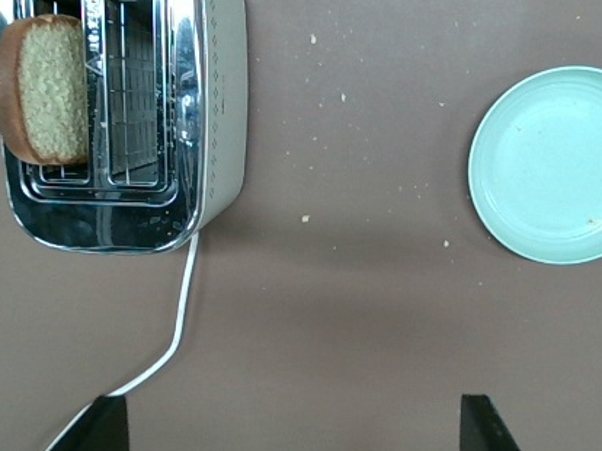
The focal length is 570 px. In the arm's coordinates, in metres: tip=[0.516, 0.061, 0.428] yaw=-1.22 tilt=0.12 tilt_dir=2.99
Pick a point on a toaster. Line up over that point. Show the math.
Toaster: pixel (211, 56)
Where the gripper would land: (346, 172)
Error right in the image ≈ -0.093 m
Error up in the image ≈ 0.113 m
Image right, in the arm's axes = (cos(yaw), sin(yaw)) = (cos(-1.22), sin(-1.22)) = (0.344, -0.939)
Image up, in the arm's axes = (-sin(yaw), cos(yaw)) = (0.939, 0.344)
Move = error right × image right + error up × image up = -0.093 × (0.344, -0.939) + 0.113 × (0.939, 0.344) = (0.074, 0.126) m
Goal = tip + move = (0.516, 0.061) + (0.074, 0.126) = (0.590, 0.187) m
Distance to move = √(0.074² + 0.126²) = 0.146 m
Lined up before moving (within 0.02 m)? 0.146 ≥ 0.02, so no
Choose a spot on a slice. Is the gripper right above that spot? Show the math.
Slice: pixel (45, 89)
Where the gripper would land: (346, 172)
Error right in the image ≈ -0.199 m
Error up in the image ≈ 0.092 m
Image right, in the arm's axes = (cos(yaw), sin(yaw)) = (cos(-1.22), sin(-1.22)) = (0.344, -0.939)
Image up, in the arm's axes = (-sin(yaw), cos(yaw)) = (0.939, 0.344)
Move = error right × image right + error up × image up = -0.199 × (0.344, -0.939) + 0.092 × (0.939, 0.344) = (0.018, 0.219) m
Goal = tip + move = (0.516, 0.061) + (0.018, 0.219) = (0.534, 0.280) m
Distance to move = √(0.018² + 0.219²) = 0.220 m
Lined up (within 0.02 m)? 0.220 ≥ 0.02, so no
